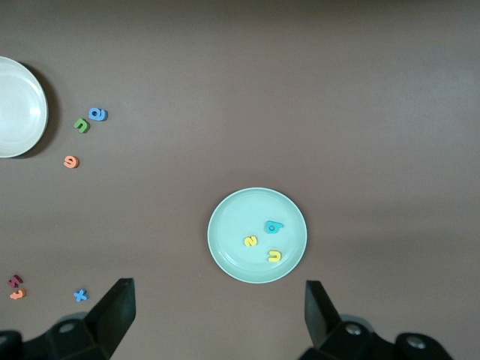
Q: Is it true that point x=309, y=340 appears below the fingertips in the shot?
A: yes
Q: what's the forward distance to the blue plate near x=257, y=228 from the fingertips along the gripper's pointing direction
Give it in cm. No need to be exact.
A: 43 cm
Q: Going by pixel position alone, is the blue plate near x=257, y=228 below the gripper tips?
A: no
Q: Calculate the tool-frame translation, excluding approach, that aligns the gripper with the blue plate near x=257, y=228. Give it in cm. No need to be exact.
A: 5 cm to the right, then 9 cm down
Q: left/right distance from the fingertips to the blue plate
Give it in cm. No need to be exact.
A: 5 cm to the right
